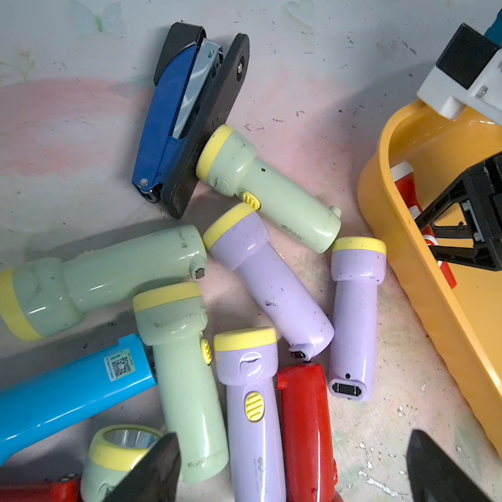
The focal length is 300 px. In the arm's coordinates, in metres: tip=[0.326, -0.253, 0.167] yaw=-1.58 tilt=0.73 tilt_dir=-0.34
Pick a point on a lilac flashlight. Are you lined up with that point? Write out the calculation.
Lilac flashlight: pixel (254, 419)
Where the gripper would land if lowered vertically: (244, 381)
Offset right in the picture ≈ 0.007 m
Offset up in the picture ≈ -0.023 m
Picture right, in the arm's axes = (cos(yaw), sin(yaw)) = (cos(-1.58), sin(-1.58)) = (-0.009, -1.000)
Picture up, in the arm's axes = (-sin(yaw), cos(yaw)) = (1.000, -0.009)
Move = offset right * picture right + offset up * picture up = 0.007 * (-0.009, -1.000) + (-0.023) * (1.000, -0.009) = (-0.023, -0.007) m
Goal = tip + move = (0.326, -0.253) + (-0.023, -0.007) = (0.303, -0.260) m
Length of the move = sqrt((-0.023)^2 + (-0.007)^2) = 0.024 m
Lined up (within 0.02 m)? 0.024 >= 0.02, so no
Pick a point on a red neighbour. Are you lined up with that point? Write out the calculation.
Red neighbour: pixel (308, 433)
Where the gripper would land if lowered vertically: (244, 381)
Offset right in the picture ≈ 0.047 m
Offset up in the picture ≈ -0.036 m
Picture right, in the arm's axes = (cos(yaw), sin(yaw)) = (cos(-1.58), sin(-1.58)) = (-0.009, -1.000)
Picture up, in the arm's axes = (-sin(yaw), cos(yaw)) = (1.000, -0.009)
Move = offset right * picture right + offset up * picture up = 0.047 * (-0.009, -1.000) + (-0.036) * (1.000, -0.009) = (-0.036, -0.047) m
Goal = tip + move = (0.326, -0.253) + (-0.036, -0.047) = (0.290, -0.300) m
Length of the move = sqrt((-0.036)^2 + (-0.047)^2) = 0.059 m
Lined up (within 0.02 m)? 0.059 >= 0.02, so no
